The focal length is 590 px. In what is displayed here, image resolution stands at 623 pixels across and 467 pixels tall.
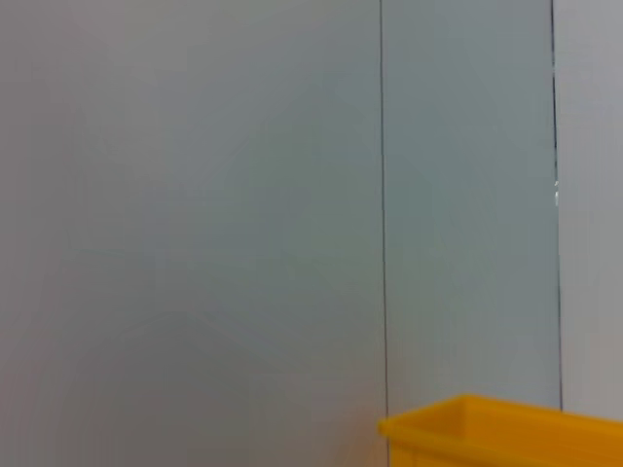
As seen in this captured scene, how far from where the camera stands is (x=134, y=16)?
41.4cm

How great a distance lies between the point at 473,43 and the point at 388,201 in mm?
264

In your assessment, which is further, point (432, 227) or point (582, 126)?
point (582, 126)

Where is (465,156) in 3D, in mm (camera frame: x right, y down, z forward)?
(192, -96, 712)

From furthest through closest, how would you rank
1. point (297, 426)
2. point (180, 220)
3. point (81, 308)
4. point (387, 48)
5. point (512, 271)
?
point (512, 271), point (387, 48), point (297, 426), point (180, 220), point (81, 308)

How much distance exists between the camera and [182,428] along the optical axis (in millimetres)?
430

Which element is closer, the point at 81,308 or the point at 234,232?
the point at 81,308

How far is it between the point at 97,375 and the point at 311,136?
10.65 inches

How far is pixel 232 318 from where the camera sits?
465mm

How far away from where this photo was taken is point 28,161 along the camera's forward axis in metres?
0.363

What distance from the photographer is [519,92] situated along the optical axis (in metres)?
0.814

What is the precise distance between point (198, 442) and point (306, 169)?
0.792ft

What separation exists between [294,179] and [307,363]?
0.529 feet

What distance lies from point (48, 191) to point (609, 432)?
1.555 ft

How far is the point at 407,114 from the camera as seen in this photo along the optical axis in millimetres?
632

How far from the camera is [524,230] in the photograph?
0.813m

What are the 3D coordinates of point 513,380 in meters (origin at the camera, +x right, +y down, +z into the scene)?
(0.270, 0.188, 0.777)

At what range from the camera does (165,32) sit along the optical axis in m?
0.432

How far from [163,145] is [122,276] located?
9.8cm

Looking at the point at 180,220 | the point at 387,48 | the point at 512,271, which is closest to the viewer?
the point at 180,220

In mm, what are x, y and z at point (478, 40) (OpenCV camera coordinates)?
(213, -242, 738)

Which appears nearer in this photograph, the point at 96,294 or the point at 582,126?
the point at 96,294

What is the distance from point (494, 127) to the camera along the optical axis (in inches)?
30.03
